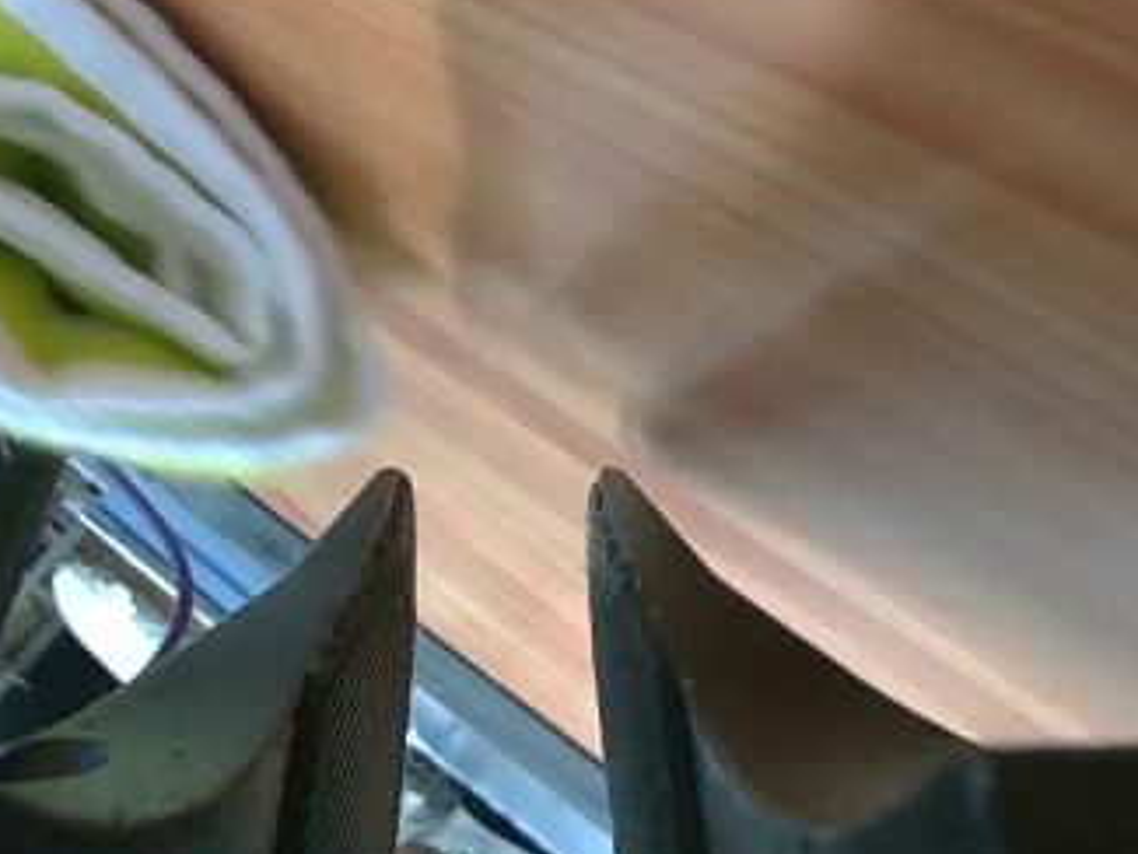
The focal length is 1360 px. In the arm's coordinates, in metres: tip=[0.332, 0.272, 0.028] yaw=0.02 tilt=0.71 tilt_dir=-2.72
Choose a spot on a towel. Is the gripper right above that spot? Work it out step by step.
Towel: at (26, 225)
Where the gripper would land: (572, 410)
Offset right in the picture ≈ -0.048 m
Offset up in the picture ≈ 0.027 m
Picture right, in the arm's axes = (cos(yaw), sin(yaw)) = (cos(0.02), sin(0.02)) = (1.000, 0.020)
Picture up, in the arm's axes = (-sin(yaw), cos(yaw)) = (-0.020, 1.000)
Move = offset right × picture right + offset up × picture up = -0.048 × (1.000, 0.020) + 0.027 × (-0.020, 1.000) = (-0.049, 0.026) m
Goal = tip + move = (0.332, 0.272) + (-0.049, 0.026) = (0.283, 0.298) m
Distance to move = √((-0.049)² + 0.026²) = 0.055 m
Lined up (within 0.02 m)? 0.055 ≥ 0.02, so no
